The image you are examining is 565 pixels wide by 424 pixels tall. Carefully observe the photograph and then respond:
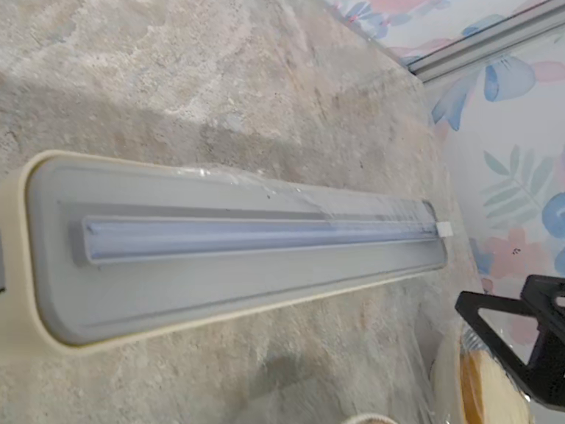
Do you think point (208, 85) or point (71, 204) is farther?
point (208, 85)

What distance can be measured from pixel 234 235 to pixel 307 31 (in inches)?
13.07

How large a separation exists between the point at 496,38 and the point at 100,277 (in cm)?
77.4

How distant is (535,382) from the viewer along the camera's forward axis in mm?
415

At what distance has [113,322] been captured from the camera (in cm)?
13.3

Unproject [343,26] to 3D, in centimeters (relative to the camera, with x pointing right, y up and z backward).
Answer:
(6.1, 19.0, -55.9)

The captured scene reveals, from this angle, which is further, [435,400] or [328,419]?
[435,400]

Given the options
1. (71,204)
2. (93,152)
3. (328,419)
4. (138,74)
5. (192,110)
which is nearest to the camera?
(71,204)

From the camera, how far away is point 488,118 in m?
0.806

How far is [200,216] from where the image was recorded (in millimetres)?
172

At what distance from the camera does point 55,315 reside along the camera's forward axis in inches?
4.61

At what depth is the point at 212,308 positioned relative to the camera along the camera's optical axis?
0.562ft

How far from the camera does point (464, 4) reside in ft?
2.281

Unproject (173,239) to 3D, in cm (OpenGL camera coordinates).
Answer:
(-3.6, -0.8, -15.7)

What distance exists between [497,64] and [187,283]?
75.5 cm

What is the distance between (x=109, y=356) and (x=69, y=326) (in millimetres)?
85

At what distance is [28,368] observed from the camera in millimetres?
166

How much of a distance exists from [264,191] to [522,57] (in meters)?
0.693

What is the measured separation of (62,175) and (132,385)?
110 mm

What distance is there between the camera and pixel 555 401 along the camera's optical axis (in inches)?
15.94

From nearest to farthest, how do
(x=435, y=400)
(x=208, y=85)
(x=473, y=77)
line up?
(x=208, y=85) < (x=435, y=400) < (x=473, y=77)

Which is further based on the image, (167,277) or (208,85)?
(208,85)

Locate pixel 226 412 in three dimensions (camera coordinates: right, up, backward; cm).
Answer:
(-3.0, -9.1, -25.0)
